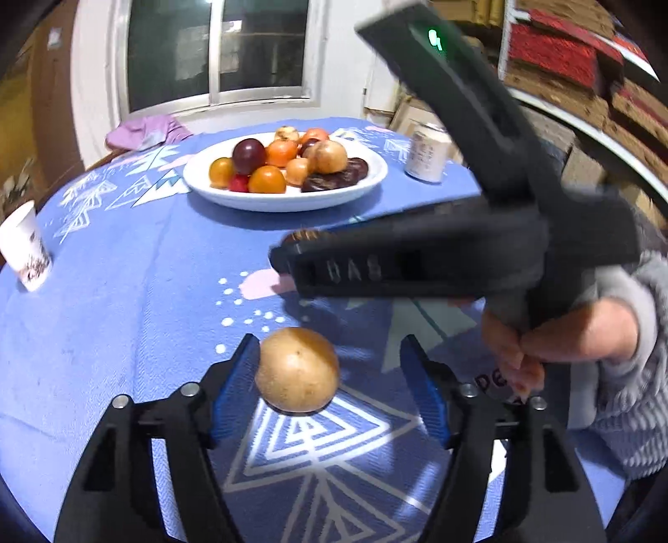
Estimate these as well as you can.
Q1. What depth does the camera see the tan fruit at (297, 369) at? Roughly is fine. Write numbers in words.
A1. eleven centimetres

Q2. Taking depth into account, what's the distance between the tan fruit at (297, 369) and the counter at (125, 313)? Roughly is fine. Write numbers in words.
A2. fifteen centimetres

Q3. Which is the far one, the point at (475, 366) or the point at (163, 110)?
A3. the point at (163, 110)

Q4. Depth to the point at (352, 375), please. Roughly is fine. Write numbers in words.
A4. fifteen centimetres

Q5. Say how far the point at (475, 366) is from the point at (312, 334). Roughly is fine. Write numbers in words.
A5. twelve centimetres

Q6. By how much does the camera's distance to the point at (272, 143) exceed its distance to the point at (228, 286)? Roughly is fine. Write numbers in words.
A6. thirteen centimetres

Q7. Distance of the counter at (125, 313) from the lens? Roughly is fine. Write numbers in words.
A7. fifteen centimetres

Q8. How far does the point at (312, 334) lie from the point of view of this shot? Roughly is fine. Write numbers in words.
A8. thirteen centimetres

